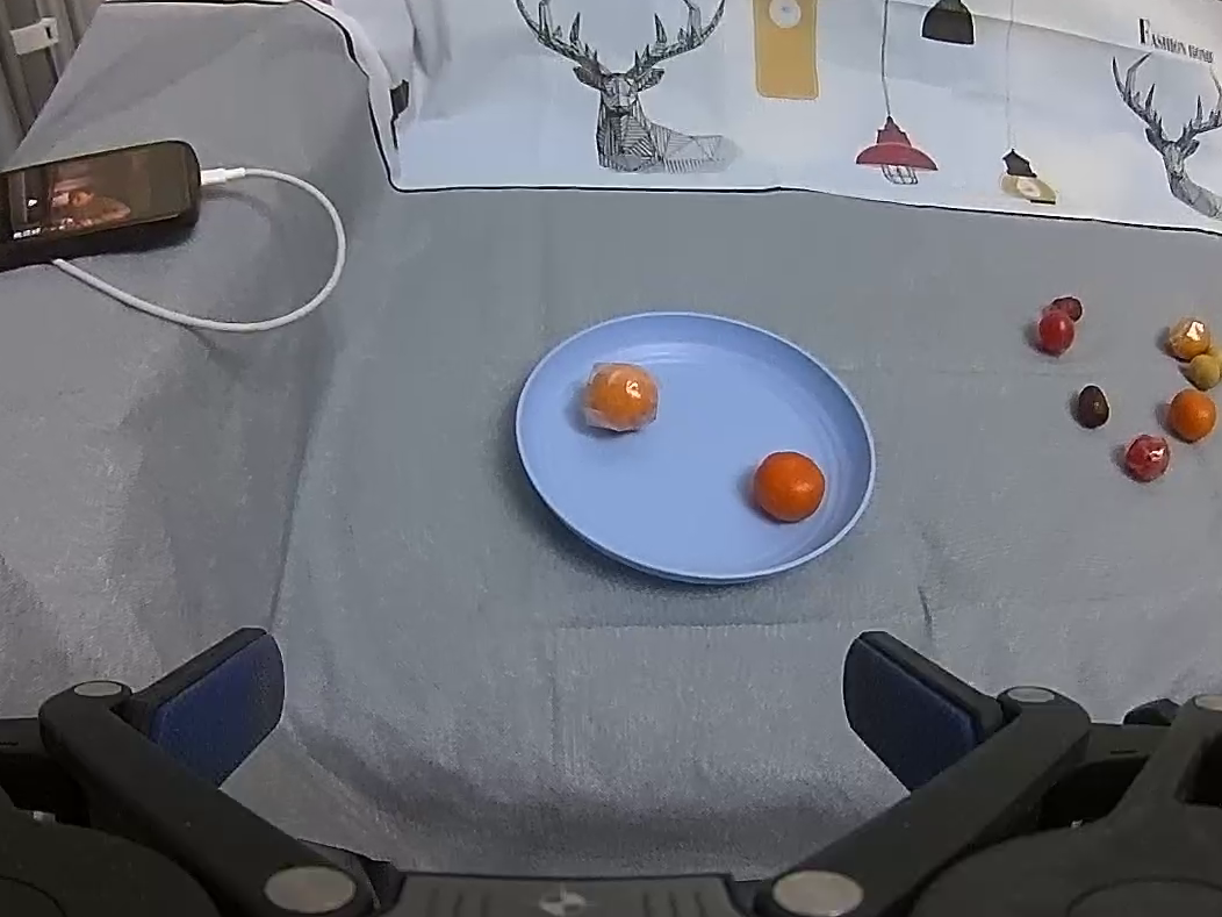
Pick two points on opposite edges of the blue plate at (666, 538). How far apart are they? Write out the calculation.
Actual size ≈ 20.3 cm
Opposite edges: (518, 398), (868, 498)
Size in the image = √((868 − 518)² + (498 − 398)²) = 364 px
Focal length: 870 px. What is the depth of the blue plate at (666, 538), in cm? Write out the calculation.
Distance = focal length × actual size / size in the image = 870 × 20.3 / 364 = 48.5 cm
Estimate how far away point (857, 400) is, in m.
0.531
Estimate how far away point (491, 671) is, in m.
0.394
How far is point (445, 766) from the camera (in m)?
0.364
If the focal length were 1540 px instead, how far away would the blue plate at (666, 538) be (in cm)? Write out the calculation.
Distance = focal length × actual size / size in the image = 1540 × 20.3 / 364 = 85.9 cm
